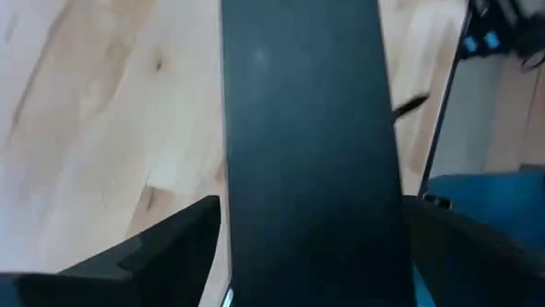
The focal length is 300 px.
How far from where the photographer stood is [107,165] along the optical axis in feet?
0.742

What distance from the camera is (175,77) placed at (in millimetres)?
248

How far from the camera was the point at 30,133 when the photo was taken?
19.9 centimetres

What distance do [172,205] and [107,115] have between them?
0.284 ft

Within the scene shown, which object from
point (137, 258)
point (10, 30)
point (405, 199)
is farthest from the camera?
point (10, 30)

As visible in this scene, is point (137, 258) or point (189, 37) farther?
point (189, 37)

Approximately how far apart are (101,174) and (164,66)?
0.095 meters

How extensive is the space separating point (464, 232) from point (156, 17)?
24.7 cm

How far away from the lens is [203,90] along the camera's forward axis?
26.3cm

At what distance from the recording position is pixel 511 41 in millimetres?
633

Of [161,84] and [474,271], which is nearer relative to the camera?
[474,271]

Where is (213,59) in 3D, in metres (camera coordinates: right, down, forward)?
(-0.051, -0.082, 0.266)

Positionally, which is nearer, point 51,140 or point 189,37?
point 51,140

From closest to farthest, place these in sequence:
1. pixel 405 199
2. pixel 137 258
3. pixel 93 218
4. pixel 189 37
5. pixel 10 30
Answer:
1. pixel 137 258
2. pixel 405 199
3. pixel 10 30
4. pixel 93 218
5. pixel 189 37

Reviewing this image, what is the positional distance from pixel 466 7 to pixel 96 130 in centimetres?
60.6

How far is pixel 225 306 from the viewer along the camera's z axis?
0.963ft

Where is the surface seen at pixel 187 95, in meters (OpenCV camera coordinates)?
(-0.071, -0.049, 0.256)

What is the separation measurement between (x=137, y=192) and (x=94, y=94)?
0.079 meters

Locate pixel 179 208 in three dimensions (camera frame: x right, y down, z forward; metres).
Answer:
(-0.079, 0.047, 0.260)

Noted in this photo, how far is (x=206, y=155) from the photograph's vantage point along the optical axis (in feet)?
0.884

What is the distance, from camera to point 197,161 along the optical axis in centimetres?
26.5

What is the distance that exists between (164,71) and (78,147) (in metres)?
0.084

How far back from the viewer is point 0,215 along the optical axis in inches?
7.67
